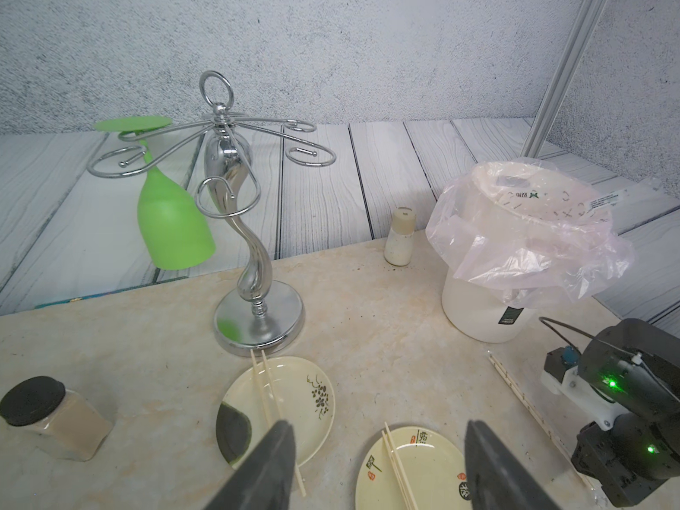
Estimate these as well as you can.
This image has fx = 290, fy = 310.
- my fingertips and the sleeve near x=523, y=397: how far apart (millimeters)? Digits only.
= 442
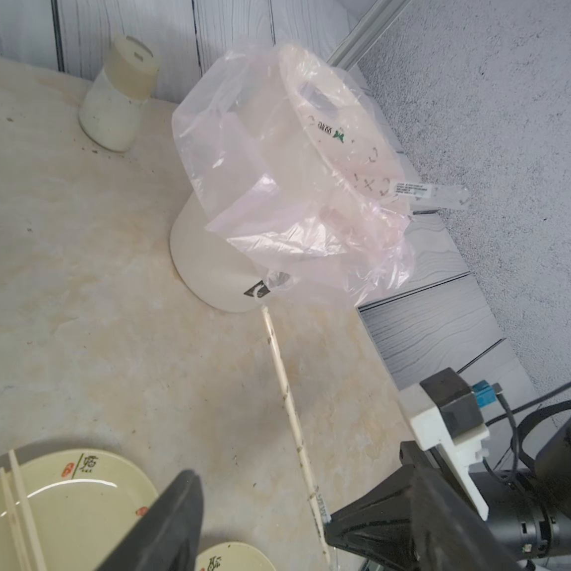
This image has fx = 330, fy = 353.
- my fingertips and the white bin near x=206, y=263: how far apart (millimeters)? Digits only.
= 311
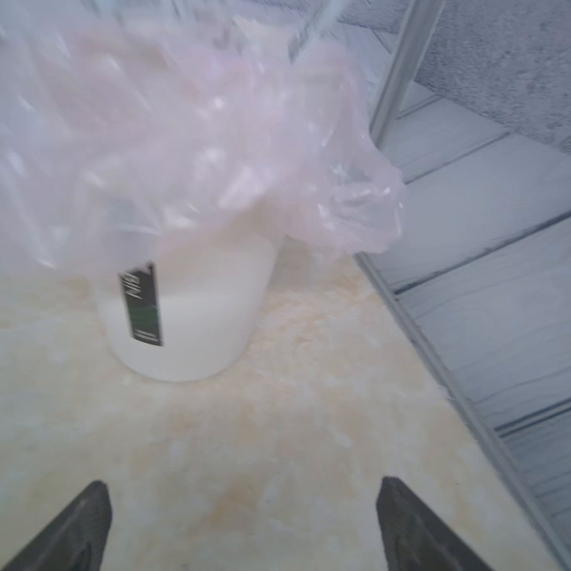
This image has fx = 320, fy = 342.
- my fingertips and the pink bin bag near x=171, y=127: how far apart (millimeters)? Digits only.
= 110
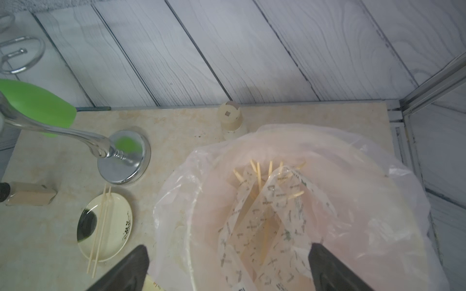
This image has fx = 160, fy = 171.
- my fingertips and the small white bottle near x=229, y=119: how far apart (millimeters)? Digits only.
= 260
